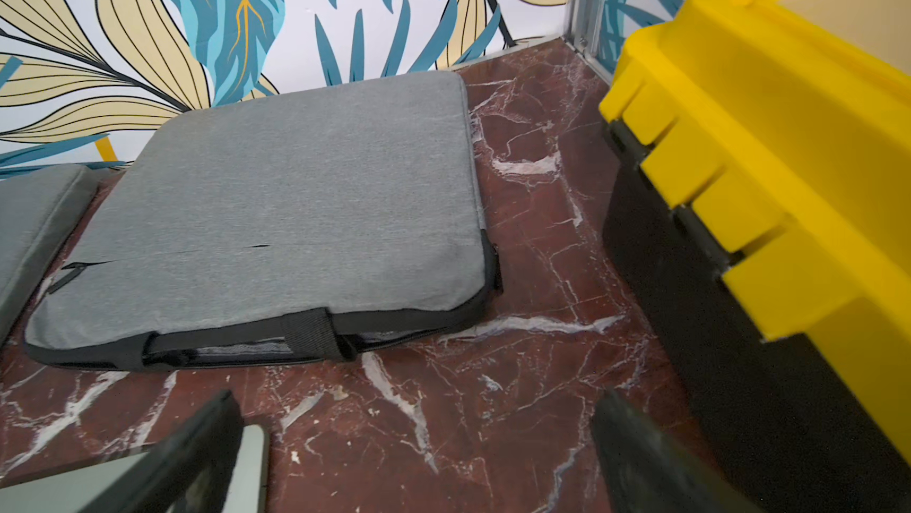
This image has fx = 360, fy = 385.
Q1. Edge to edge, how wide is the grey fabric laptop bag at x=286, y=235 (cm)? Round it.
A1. about 39 cm

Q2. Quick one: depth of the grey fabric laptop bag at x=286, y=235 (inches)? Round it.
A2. about 12 in

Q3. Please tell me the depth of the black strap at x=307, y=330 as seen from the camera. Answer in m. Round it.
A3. about 0.25 m

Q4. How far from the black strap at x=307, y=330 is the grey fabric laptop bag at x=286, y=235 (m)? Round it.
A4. about 0.09 m

